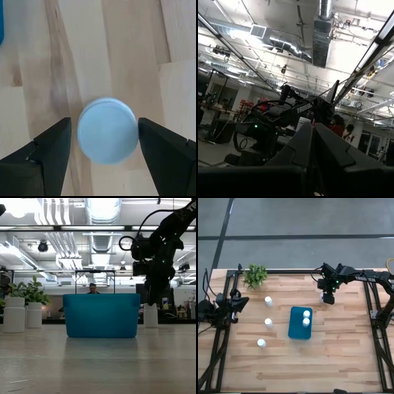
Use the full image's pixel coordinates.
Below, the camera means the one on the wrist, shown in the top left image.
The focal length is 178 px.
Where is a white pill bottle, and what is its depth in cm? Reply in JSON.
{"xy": [107, 137], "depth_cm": 10.2}
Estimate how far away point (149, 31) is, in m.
0.166
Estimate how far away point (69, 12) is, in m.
0.172
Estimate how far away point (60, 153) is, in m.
0.079
